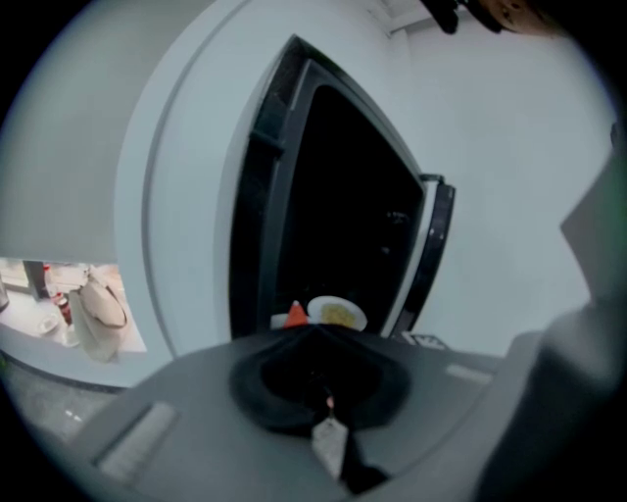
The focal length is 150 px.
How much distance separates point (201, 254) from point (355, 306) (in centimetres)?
47.0

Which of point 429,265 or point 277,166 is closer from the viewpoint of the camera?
point 277,166

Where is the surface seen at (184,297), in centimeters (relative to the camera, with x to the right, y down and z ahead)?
(-40.5, 14.3, 35.8)

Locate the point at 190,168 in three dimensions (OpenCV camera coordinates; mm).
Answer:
(-328, -219, 288)

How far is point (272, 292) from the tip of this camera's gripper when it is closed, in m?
0.046

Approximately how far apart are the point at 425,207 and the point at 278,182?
13.58 inches

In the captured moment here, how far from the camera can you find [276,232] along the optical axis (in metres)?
0.096

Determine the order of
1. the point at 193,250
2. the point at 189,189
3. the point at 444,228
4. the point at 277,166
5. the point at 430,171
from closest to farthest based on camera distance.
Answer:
the point at 277,166 < the point at 444,228 < the point at 189,189 < the point at 193,250 < the point at 430,171

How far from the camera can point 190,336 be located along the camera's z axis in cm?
38.7

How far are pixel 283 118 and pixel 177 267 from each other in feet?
1.547

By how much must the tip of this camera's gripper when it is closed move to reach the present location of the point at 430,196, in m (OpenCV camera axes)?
(0.263, -0.183, 0.174)

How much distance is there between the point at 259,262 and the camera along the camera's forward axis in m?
0.094

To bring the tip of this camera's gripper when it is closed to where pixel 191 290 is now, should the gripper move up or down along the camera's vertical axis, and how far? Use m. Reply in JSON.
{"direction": "down", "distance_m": 0.067}

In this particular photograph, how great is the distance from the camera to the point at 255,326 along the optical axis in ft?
0.354

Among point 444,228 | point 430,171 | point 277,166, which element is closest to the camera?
point 277,166

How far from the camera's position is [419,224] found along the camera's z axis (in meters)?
0.293

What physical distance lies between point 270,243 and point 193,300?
480mm

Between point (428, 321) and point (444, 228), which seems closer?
point (444, 228)

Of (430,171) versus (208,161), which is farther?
(430,171)

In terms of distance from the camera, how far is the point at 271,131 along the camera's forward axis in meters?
0.074

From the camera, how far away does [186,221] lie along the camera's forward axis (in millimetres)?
320

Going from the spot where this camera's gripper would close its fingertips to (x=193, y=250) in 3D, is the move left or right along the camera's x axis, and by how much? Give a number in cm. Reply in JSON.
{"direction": "left", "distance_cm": 35.3}

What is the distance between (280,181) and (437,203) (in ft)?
1.142

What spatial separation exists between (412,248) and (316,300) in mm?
282

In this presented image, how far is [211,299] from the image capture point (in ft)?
1.331

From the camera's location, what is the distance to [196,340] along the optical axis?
0.402 meters

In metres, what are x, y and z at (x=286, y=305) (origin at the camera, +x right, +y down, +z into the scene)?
(-0.105, 0.197, 0.513)
